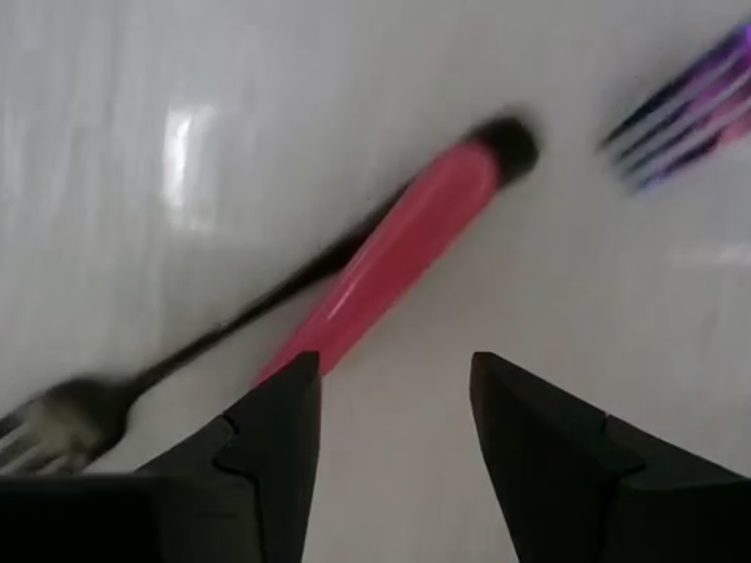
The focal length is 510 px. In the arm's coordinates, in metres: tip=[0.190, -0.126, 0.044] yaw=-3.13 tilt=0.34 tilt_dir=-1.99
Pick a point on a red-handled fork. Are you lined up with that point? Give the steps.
Red-handled fork: pixel (384, 257)
Going straight down, the gripper lands at: (351, 334)
Error right in the picture: about 0.010 m
Error up in the picture: about 0.027 m
Picture right, in the arm's axes = (cos(yaw), sin(yaw)) = (cos(-3.13), sin(-3.13)) = (-1.000, -0.012)
Picture up, in the arm's axes = (-sin(yaw), cos(yaw)) = (0.012, -1.000)
Move = error right * picture right + error up * picture up = 0.010 * (-1.000, -0.012) + 0.027 * (0.012, -1.000) = (-0.010, -0.027) m
Goal = tip + move = (0.190, -0.126) + (-0.010, -0.027) = (0.180, -0.153) m
Length of the move = sqrt((-0.010)^2 + (-0.027)^2) = 0.029 m
Lined up (within 0.02 m)? 0.029 >= 0.02, so no
